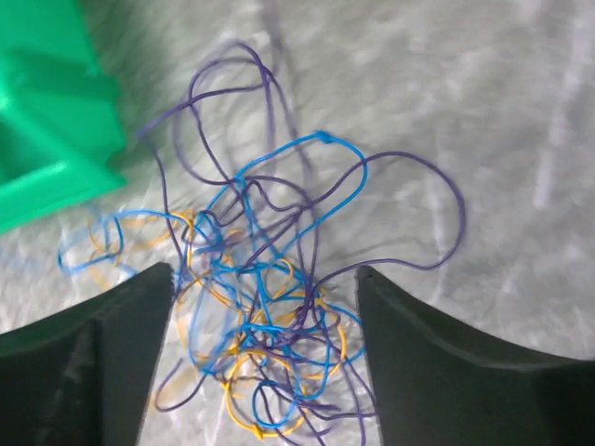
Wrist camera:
Suppose the image is mirrored across its horizontal midline. Is the green bin at <0, 138> then left or right of centre?
left

If this photo were printed on thin paper and viewed from the printed side, on which side would the green bin at <0, 138> be: left or right?
left

